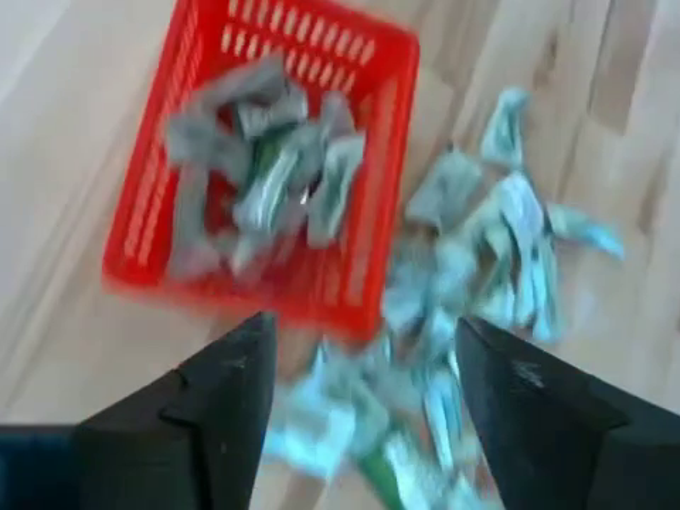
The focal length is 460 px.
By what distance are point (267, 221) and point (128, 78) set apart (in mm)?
106

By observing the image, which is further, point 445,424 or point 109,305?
point 445,424

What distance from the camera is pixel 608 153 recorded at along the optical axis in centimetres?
34.6

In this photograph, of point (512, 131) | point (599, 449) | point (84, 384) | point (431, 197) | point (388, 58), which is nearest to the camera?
point (599, 449)

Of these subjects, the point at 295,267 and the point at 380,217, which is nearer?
the point at 380,217

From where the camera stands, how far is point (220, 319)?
9.31 inches

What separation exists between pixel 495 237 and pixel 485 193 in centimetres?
3.7

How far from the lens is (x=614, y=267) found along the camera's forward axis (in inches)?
13.05

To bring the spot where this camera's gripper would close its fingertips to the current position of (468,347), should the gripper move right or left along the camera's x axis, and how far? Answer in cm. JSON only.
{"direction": "right", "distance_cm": 2.1}

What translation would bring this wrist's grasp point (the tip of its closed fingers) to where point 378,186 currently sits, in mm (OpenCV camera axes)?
(11, -54, 116)

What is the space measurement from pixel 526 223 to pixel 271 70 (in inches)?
7.32

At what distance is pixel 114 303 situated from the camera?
0.723ft

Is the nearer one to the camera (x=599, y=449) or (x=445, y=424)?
(x=599, y=449)

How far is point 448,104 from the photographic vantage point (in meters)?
0.304

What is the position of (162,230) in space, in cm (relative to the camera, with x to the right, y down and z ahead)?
(-8.4, -1.2, 21.6)

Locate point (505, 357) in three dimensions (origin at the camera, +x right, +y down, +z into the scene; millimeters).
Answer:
(31, 19, 86)

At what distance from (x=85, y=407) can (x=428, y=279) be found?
0.609ft

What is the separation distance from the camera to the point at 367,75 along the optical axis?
0.255m

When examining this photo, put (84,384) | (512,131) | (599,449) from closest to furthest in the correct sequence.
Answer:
(599,449)
(84,384)
(512,131)

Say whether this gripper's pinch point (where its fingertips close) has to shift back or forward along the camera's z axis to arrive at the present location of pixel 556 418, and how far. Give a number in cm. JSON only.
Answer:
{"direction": "back", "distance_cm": 3.9}

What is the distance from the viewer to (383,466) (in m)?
0.249

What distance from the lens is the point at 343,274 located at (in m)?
0.233

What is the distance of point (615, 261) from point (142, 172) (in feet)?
1.045

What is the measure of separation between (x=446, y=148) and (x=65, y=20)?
0.225m

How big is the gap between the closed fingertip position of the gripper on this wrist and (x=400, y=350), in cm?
16.3

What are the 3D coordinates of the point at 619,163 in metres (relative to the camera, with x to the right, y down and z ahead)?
(0.212, -0.069, 0.348)

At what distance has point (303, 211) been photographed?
24.4cm
